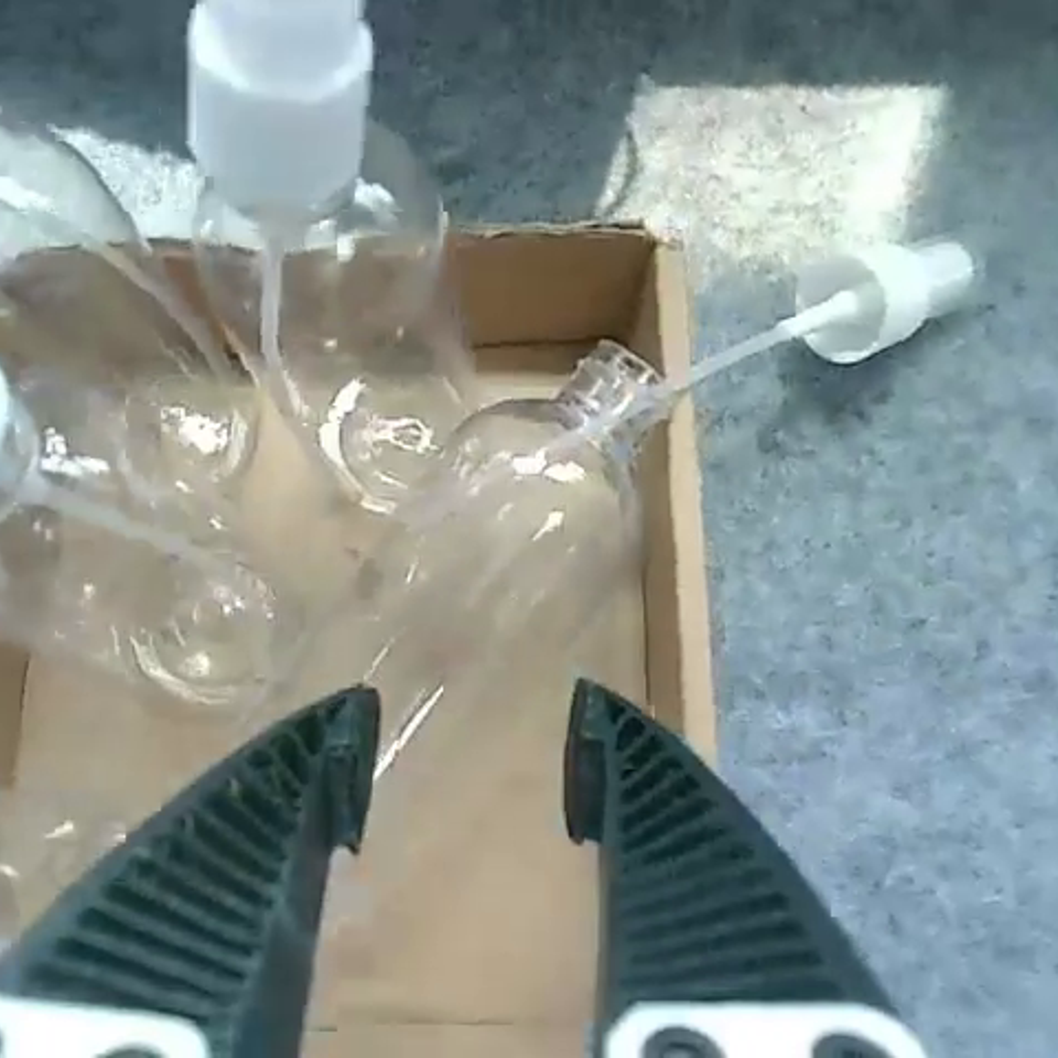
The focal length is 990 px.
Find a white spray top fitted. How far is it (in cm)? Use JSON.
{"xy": [278, 71], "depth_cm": 11.6}
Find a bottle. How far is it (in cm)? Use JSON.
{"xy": [322, 221], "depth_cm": 14.1}
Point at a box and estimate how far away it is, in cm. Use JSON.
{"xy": [483, 970], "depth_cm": 19.5}
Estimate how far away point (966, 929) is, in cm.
19.2
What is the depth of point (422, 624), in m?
0.22
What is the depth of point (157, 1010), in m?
0.08
